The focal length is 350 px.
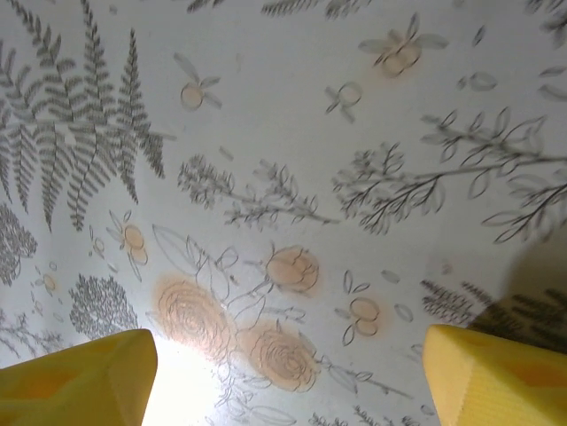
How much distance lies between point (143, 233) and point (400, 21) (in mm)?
118

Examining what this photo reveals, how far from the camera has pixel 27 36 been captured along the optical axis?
13.6 cm

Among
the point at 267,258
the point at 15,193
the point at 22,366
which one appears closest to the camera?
the point at 22,366

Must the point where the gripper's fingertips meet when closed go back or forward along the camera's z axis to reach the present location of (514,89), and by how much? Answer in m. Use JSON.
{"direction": "back", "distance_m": 0.017}

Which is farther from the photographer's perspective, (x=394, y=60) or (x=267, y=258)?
(x=267, y=258)

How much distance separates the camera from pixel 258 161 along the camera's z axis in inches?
4.28

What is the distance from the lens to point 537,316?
0.088 metres

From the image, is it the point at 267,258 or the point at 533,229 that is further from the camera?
the point at 267,258

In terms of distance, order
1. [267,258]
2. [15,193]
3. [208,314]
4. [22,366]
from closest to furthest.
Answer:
1. [22,366]
2. [267,258]
3. [208,314]
4. [15,193]

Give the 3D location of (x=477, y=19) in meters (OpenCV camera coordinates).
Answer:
(0.042, -0.042, 0.075)

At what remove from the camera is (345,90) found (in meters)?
0.091

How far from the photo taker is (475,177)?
84 millimetres

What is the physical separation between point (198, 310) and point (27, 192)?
0.108m

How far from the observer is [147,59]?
115 millimetres

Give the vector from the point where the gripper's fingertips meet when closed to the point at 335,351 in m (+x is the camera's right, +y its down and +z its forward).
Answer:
(0.016, 0.012, 0.025)

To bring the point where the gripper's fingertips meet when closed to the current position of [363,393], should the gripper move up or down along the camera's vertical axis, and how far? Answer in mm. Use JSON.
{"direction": "down", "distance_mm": 27}

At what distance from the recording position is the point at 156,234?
13.9cm

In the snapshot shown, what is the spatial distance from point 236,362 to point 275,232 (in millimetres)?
64

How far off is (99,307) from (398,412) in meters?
0.145

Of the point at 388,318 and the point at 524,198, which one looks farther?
the point at 388,318

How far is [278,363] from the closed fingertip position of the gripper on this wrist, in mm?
44

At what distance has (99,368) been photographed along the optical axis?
0.069 m

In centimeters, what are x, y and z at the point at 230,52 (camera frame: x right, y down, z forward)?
(-1.6, -4.7, 10.2)

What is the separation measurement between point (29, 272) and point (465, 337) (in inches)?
8.59

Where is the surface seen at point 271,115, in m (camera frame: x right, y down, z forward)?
(-0.004, -0.029, 0.102)

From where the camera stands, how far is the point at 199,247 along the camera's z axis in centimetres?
13.1

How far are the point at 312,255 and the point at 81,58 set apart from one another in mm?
112
